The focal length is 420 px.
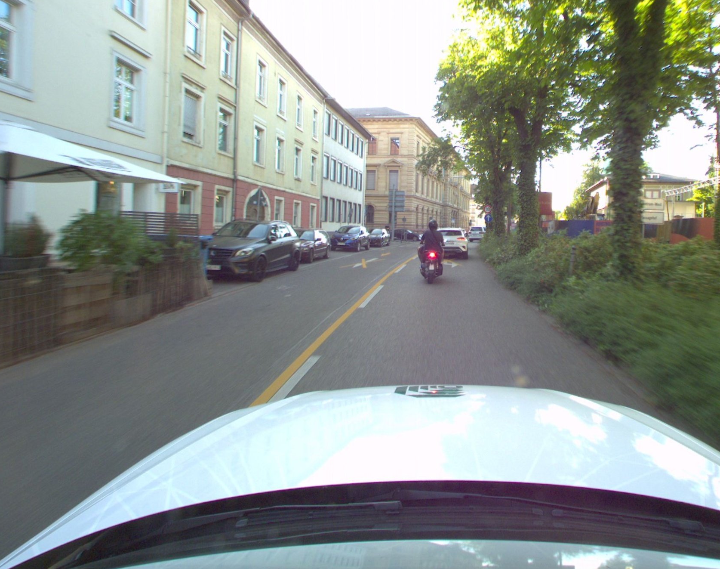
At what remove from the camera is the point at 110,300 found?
7098mm

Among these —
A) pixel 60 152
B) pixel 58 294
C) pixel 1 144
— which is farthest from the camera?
pixel 60 152

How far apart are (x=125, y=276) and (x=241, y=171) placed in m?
14.5

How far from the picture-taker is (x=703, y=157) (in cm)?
1083

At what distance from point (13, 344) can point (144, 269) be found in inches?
84.9

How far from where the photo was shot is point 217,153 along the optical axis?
1871 cm

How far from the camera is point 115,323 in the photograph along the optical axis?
23.5 ft

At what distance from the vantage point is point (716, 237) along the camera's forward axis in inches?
437

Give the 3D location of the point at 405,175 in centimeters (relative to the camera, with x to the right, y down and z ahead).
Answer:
(641, -1485, 5593)

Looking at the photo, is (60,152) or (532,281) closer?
(60,152)

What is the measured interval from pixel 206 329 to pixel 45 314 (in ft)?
6.14

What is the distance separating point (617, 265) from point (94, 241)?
7624 mm

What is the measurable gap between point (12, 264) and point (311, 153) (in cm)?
2520

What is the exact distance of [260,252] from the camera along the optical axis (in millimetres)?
12214

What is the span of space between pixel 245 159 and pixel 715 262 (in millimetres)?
19298

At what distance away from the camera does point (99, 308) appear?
272 inches

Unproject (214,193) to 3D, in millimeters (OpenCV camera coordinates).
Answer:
(-6165, -3967, 18796)

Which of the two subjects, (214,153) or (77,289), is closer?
(77,289)

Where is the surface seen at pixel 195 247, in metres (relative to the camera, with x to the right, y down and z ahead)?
(-3.46, -0.85, 9.59)

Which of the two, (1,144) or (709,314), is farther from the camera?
(1,144)

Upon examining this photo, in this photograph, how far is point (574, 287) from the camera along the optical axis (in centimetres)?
637

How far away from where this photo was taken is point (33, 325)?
585cm

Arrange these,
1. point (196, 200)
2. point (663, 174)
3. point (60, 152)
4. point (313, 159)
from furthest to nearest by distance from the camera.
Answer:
point (663, 174) > point (313, 159) > point (196, 200) > point (60, 152)
